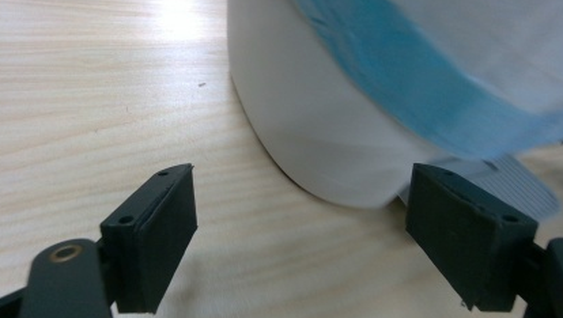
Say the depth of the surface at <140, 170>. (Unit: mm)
145 mm

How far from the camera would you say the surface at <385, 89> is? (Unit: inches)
3.7 in

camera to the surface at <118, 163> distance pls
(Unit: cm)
14.5 cm

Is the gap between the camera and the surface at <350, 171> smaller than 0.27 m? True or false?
true

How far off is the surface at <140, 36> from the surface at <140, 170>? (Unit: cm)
12.4 cm

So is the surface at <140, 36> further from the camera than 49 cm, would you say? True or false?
false

